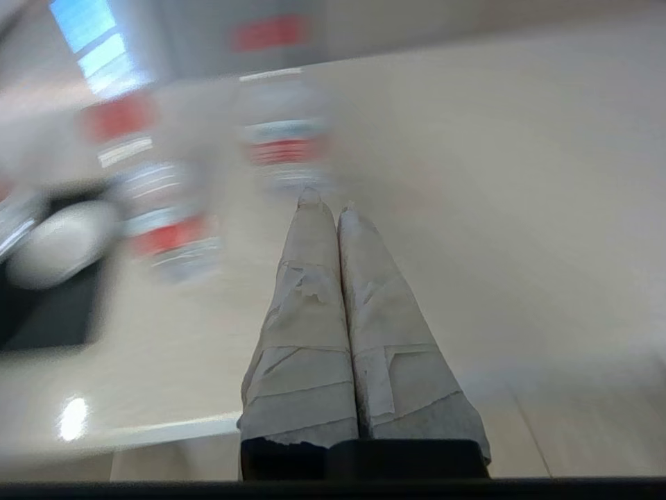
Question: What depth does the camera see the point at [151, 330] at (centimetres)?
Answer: 45.1

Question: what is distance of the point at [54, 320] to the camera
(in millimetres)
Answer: 456

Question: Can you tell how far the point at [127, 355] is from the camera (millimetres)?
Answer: 434

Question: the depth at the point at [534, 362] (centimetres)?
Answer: 42.5

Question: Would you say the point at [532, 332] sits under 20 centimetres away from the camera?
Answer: No

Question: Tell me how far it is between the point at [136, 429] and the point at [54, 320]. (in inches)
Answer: 6.4

